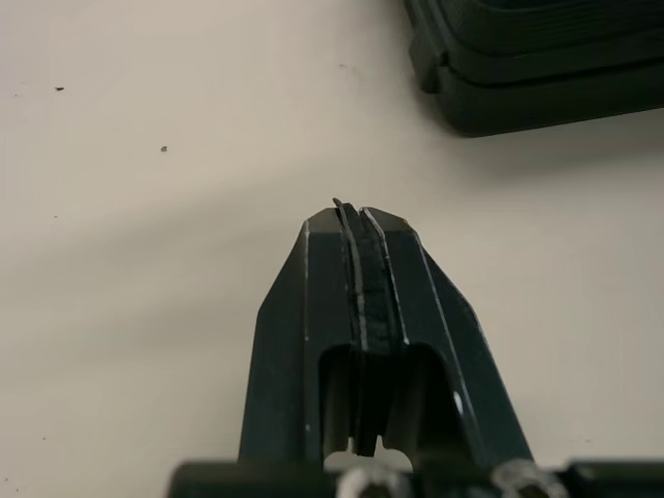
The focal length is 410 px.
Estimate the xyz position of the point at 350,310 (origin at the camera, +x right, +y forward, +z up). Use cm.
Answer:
(0.3, 6.1, -0.9)

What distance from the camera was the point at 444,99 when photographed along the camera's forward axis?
156 mm

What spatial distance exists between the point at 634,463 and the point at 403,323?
3.1 cm

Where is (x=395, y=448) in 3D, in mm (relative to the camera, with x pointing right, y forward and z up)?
(10, 64, -31)

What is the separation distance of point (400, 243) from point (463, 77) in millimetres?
103

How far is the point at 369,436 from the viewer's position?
6.4 centimetres

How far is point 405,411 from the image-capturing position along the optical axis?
2.43 inches

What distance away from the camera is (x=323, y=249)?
0.069 metres

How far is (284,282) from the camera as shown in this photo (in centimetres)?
6.6

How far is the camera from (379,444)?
7.1cm

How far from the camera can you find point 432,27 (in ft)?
0.508

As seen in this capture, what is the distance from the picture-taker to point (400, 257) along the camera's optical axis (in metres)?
0.067

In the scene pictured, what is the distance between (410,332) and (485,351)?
0.011m

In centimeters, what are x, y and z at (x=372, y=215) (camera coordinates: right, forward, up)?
(0.8, 7.9, 0.6)

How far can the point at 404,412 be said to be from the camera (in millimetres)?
62

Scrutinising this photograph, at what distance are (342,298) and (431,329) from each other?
1.4 centimetres

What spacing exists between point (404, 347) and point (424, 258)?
0.056 ft

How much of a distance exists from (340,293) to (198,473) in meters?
0.030
